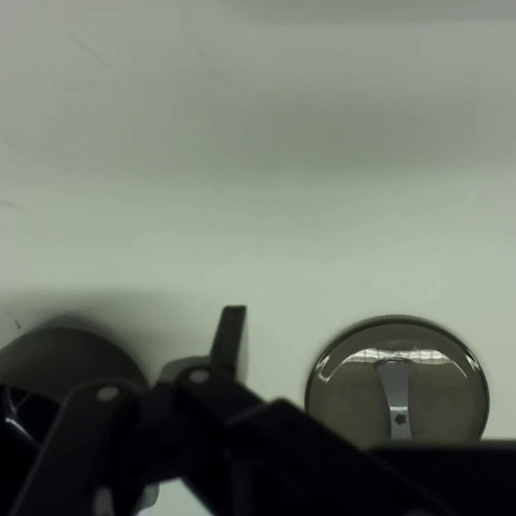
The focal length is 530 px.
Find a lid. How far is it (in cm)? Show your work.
Pixel: (354, 398)
Edge pixels: (306, 384), (485, 376)
Size in the image = sqrt((485 - 306)**2 + (384 - 376)**2) = 179 px
Actual size ~ 11.1 cm
Distance from the camera = focal length * actual size / size in the image = 530 * 11.1 / 179 = 32.9 cm
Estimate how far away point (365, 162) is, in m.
0.301
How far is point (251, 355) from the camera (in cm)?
33.3
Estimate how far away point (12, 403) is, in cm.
33.9
